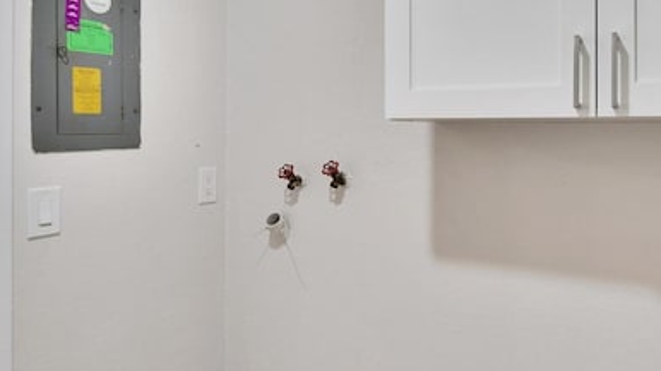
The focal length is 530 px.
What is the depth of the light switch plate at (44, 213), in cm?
136.2
